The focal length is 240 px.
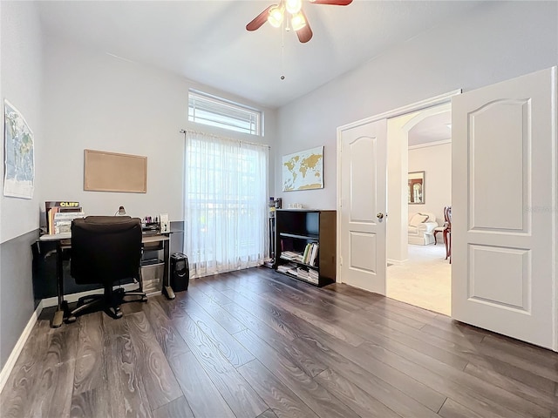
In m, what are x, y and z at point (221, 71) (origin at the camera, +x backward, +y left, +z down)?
(-3.26, 0.79, -1.87)

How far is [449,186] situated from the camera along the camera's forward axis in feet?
21.6

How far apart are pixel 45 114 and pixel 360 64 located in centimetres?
365

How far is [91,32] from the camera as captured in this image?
8.37 feet

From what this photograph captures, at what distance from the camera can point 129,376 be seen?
1.46 m

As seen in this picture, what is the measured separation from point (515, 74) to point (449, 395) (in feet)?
8.12

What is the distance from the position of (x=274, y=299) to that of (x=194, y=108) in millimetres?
2981

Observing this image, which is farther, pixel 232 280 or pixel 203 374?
pixel 232 280

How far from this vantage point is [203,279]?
344 centimetres

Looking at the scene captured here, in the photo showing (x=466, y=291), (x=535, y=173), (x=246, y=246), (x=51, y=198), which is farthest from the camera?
(x=246, y=246)

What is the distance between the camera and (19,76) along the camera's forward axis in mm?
1739

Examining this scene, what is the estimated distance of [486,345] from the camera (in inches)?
71.9

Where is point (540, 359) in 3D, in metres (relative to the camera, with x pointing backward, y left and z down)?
(-1.65, -1.80, 1.04)

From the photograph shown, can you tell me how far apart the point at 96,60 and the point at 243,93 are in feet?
6.23

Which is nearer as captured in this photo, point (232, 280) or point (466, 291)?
point (466, 291)

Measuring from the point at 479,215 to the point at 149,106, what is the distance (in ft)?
12.8

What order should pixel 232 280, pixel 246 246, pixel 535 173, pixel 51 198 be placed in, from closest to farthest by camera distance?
pixel 535 173 < pixel 51 198 < pixel 232 280 < pixel 246 246

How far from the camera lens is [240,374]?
4.90ft

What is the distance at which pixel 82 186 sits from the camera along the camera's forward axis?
2.73 meters

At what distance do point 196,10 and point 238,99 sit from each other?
1745 mm

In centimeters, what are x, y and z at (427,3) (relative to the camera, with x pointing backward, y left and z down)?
(-217, -135, -187)

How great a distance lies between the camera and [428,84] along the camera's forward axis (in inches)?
98.4

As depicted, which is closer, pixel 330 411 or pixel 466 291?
pixel 330 411
